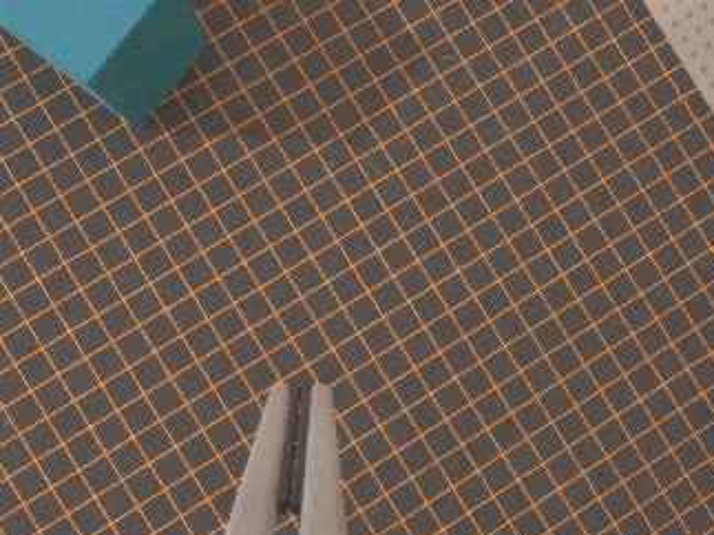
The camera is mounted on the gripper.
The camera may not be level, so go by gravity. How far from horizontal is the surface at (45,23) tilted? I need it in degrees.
Approx. 0 degrees.
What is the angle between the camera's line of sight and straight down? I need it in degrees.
Approx. 5 degrees.
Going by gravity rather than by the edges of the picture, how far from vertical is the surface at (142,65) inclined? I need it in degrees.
Approx. 0 degrees.
